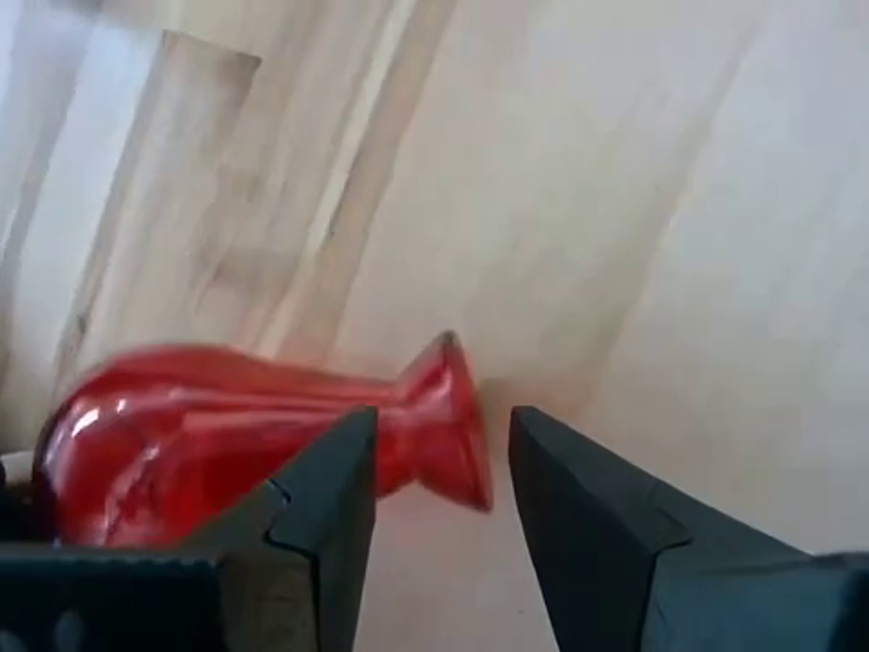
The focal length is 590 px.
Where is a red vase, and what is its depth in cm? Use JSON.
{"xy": [183, 422], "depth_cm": 14.1}
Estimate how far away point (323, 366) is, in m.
0.18
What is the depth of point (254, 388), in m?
0.14
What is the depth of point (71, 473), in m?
0.14
